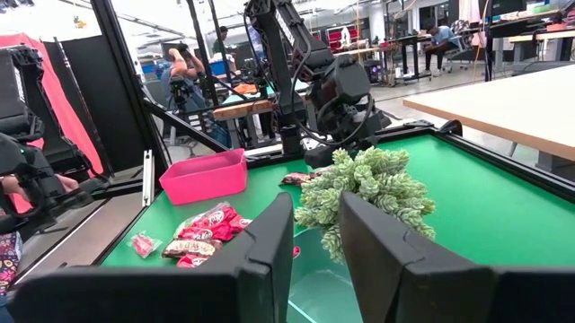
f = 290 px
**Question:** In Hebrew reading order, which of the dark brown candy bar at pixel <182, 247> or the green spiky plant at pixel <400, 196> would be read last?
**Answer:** The dark brown candy bar

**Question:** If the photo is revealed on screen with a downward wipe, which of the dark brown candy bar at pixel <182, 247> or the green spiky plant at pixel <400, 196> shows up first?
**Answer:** The green spiky plant

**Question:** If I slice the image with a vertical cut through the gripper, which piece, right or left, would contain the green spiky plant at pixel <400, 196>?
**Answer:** Right

